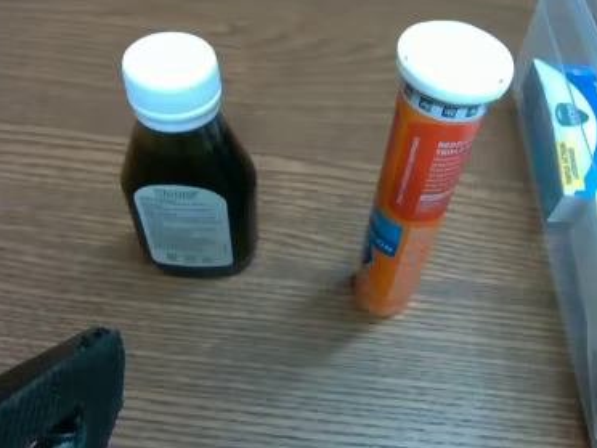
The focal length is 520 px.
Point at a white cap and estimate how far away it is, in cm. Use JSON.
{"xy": [170, 66], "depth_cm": 16.5}
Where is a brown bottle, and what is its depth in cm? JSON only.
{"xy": [188, 171], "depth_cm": 18.6}
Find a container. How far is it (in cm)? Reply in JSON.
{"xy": [456, 63], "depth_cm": 14.5}
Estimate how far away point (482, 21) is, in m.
0.423
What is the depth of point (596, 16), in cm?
34.1
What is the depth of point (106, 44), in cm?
33.8
